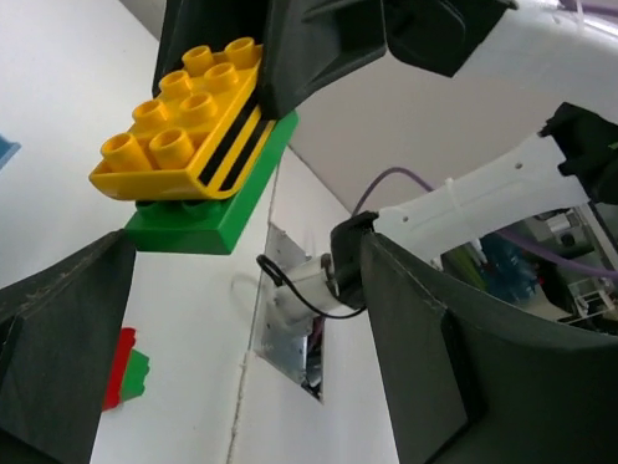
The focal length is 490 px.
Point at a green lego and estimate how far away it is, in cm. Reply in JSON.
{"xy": [132, 387], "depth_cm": 36.8}
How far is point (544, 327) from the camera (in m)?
0.073
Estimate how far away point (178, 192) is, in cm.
11.7
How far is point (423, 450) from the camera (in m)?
0.092
